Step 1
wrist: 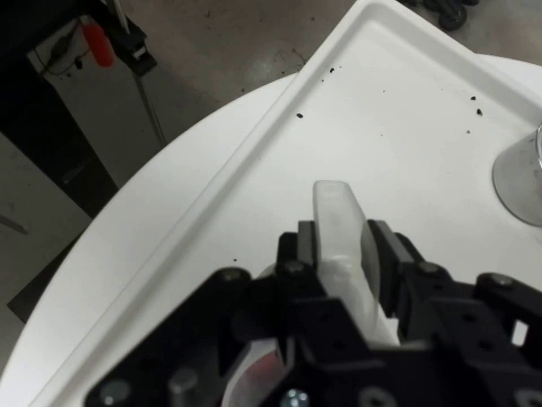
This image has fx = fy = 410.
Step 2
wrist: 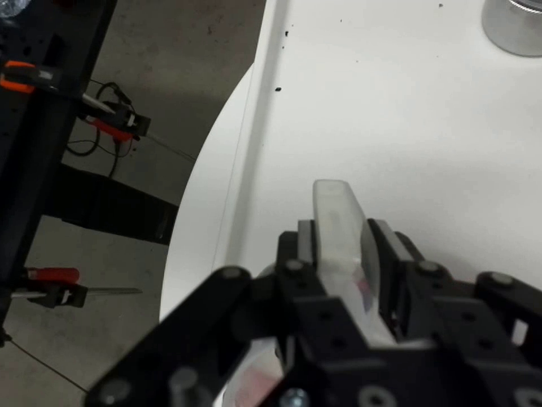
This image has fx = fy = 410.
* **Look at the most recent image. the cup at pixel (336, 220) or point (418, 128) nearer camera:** the cup at pixel (336, 220)
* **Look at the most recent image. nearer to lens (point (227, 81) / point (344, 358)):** point (344, 358)
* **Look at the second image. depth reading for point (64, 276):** 48.0 centimetres
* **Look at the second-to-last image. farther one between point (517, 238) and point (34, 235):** point (34, 235)
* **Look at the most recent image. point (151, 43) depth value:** 138.1 centimetres
